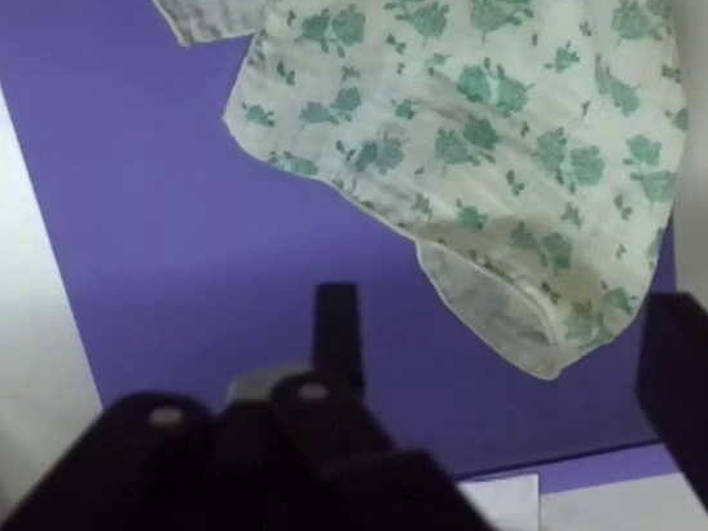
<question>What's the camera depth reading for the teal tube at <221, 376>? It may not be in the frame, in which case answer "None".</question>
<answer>None</answer>
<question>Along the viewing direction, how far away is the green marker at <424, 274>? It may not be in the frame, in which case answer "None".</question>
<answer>None</answer>
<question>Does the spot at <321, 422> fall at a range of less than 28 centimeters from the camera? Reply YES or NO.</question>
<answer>YES</answer>
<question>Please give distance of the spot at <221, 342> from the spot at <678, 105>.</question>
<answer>21.1 centimeters</answer>
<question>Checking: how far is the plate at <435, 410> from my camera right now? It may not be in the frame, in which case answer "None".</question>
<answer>None</answer>
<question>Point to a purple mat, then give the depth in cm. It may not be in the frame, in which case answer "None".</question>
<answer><135, 157>, 38.1 centimeters</answer>
